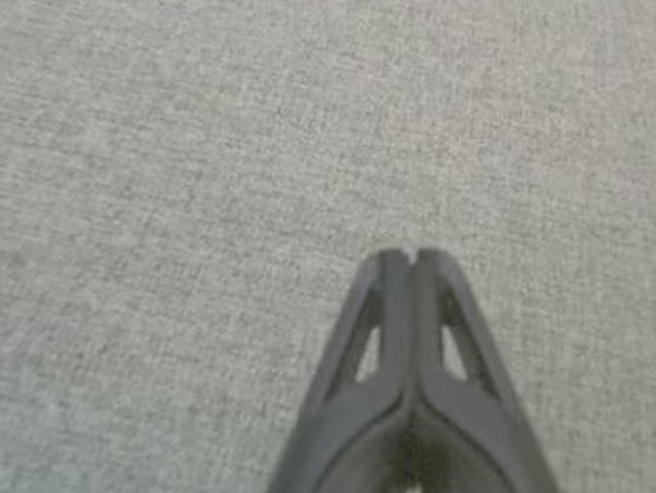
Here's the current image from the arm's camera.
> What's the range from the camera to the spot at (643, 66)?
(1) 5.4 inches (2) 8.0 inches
2
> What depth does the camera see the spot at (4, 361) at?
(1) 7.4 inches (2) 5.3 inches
2
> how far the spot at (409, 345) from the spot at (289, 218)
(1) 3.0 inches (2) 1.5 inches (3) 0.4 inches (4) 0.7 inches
1
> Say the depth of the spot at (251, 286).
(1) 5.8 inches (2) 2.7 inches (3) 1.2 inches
1
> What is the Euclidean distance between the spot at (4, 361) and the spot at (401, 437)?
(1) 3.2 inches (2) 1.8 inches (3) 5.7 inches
1
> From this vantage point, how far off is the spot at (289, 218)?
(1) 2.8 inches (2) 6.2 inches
2
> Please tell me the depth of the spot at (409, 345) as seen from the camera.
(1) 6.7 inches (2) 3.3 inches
2
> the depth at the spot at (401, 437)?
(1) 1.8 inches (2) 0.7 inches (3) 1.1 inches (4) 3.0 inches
4
